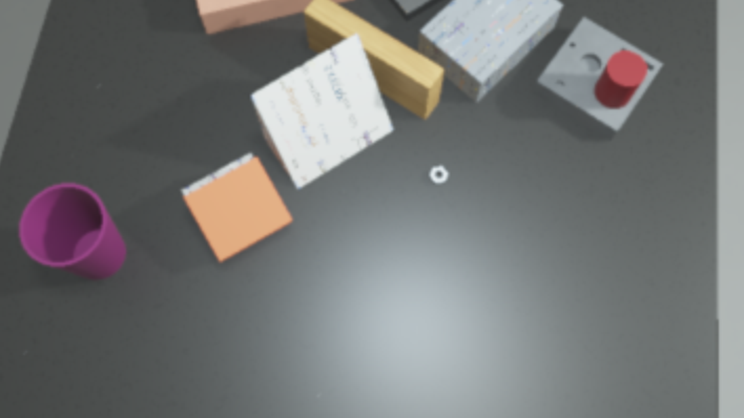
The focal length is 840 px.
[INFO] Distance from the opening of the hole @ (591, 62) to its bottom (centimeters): 1.1 centimetres
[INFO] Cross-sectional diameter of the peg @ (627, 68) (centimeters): 4.2 centimetres
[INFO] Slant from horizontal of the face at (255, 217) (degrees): 16 degrees
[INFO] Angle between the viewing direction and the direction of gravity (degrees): 18 degrees
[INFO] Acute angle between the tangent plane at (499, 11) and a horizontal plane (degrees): 0 degrees
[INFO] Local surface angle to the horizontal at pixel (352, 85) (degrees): 60 degrees
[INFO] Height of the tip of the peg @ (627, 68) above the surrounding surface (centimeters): 5.7 centimetres
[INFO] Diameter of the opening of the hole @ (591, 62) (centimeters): 2.4 centimetres
